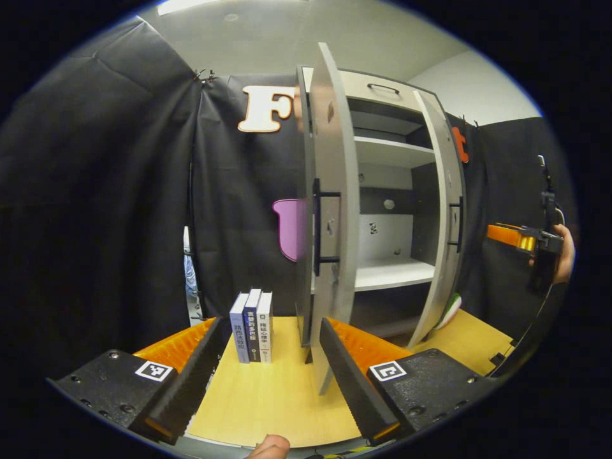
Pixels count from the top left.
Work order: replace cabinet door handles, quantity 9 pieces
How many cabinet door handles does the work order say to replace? The work order says to replace 9 cabinet door handles.
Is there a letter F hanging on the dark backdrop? Yes, a white letter F hangs near the top.
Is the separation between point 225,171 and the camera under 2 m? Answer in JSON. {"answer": true}
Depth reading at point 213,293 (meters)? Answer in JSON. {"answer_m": 0.778}
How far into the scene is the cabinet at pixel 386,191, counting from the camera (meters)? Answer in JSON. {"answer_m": 0.791}
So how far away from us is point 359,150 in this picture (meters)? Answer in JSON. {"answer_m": 0.587}
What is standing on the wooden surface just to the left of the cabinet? A few upright books
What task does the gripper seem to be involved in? Putting books in a cabinet, perhaps
